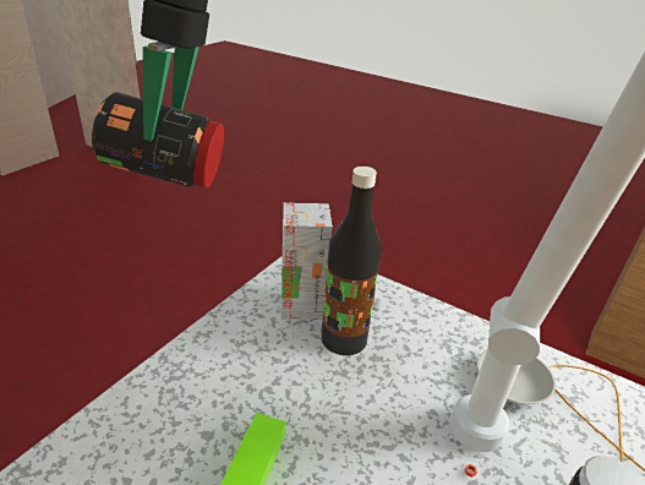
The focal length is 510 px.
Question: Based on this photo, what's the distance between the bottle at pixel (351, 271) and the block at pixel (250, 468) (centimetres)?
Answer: 28

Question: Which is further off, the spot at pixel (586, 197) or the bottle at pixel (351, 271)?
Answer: bottle at pixel (351, 271)

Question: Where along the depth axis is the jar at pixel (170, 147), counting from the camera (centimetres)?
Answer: 57

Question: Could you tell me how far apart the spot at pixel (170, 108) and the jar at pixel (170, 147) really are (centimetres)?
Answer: 6

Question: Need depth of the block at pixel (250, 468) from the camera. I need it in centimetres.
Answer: 60

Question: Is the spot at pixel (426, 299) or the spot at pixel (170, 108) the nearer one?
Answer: spot at pixel (170, 108)

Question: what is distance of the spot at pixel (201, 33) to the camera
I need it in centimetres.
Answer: 56

